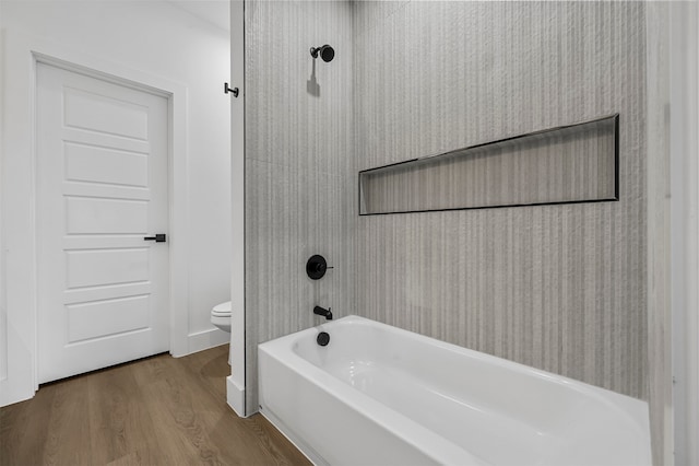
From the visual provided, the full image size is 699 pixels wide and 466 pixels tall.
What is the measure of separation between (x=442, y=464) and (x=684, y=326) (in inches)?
26.7

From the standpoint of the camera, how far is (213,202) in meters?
2.55

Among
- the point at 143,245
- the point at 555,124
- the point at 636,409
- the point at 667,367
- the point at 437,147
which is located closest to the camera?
the point at 667,367

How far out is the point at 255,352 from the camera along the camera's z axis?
157 centimetres

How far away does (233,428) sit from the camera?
145 cm

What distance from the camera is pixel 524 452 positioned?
3.66 feet

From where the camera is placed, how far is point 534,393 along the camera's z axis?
1.21 meters

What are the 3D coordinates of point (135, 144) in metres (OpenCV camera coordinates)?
(-1.58, -0.65, 2.20)

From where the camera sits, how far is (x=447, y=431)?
4.09ft

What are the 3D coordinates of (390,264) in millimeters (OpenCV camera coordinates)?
(253, 192, 1838)

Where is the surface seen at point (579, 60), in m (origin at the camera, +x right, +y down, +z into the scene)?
(0.88, -0.66, 1.14)

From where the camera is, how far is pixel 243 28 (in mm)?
1552

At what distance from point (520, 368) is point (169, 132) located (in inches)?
108

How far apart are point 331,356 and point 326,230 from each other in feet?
2.47

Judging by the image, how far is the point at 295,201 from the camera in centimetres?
172

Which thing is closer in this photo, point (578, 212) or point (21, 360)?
point (578, 212)

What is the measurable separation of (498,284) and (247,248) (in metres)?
1.24

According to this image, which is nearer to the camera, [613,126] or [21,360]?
[613,126]

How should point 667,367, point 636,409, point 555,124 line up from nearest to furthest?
point 667,367
point 636,409
point 555,124

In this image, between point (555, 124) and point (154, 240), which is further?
point (154, 240)

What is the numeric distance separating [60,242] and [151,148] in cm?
86

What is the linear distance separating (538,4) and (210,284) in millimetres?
2725

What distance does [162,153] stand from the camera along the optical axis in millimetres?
2332
